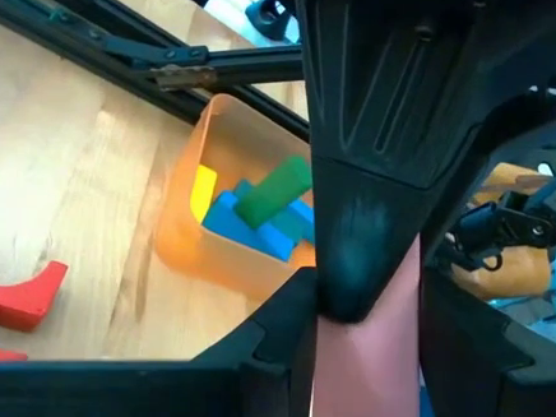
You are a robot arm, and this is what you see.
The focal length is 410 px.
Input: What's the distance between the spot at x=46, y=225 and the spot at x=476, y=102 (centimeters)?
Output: Best guess: 25.6 cm.
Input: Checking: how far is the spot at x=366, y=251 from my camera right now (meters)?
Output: It's roughly 0.089 m from the lens.
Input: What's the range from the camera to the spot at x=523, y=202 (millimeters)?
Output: About 528 mm.
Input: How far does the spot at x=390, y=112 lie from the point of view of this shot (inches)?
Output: Looks like 3.2 in.
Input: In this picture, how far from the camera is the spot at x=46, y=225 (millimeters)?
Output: I'd estimate 259 mm.
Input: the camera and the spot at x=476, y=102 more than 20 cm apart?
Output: No.
